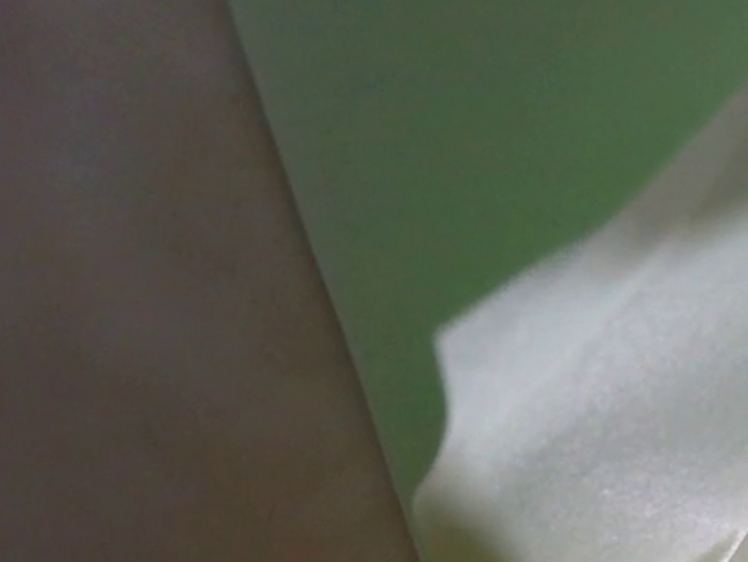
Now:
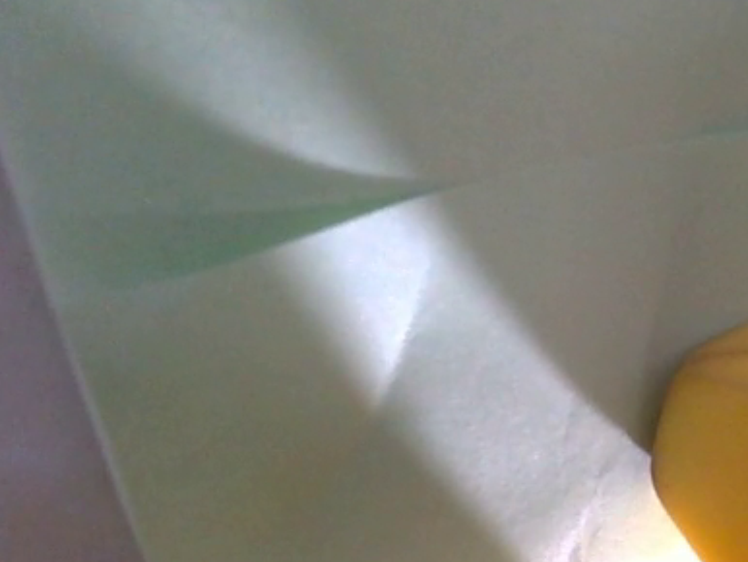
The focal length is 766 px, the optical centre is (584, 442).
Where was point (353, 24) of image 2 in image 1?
out of view
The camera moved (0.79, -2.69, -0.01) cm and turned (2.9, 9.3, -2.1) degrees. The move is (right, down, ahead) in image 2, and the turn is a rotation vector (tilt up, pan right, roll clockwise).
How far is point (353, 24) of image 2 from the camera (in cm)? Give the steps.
Match in image 1: out of view, so can't triangulate
Estimated depth ≈ 4.8 cm
